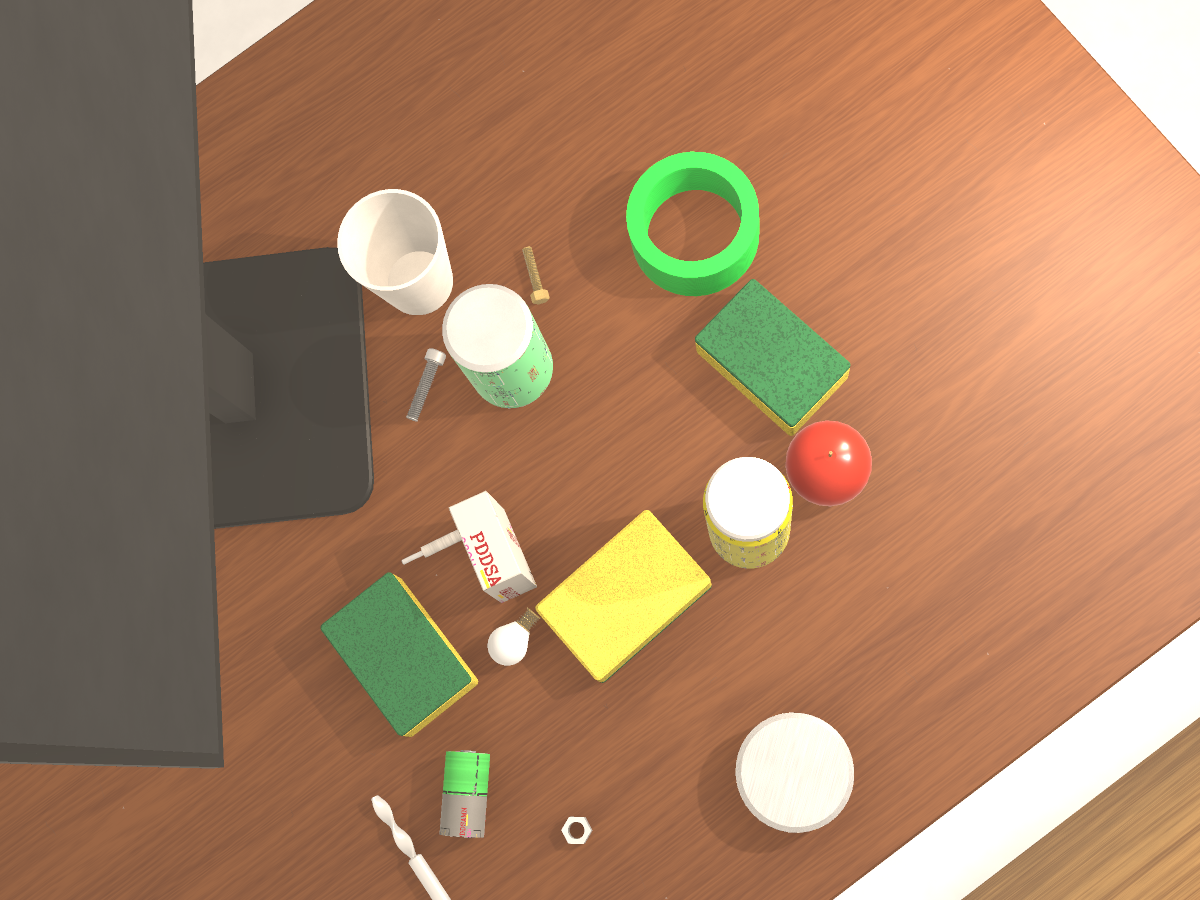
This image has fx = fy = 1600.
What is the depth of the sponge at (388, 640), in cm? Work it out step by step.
Real span: about 10.8 cm
Edges: (356, 598), (442, 712)
Apparent span = sqrt((442 - 356)^2 + (712 - 598)^2) = 143 px
Distance from the camera = focal length * real span / apparent span = 1600 * 10.8 / 143 = 120.8 cm
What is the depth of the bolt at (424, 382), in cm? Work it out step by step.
Real span: about 5.8 cm
Edges: (411, 419), (437, 350)
Apparent span = sqrt((437 - 411)^2 + (419 - 350)^2) = 74 px
Distance from the camera = focal length * real span / apparent span = 1600 * 5.8 / 74 = 125.4 cm
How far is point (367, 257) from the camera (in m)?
1.243
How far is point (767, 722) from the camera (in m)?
1.158
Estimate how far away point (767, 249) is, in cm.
126.5
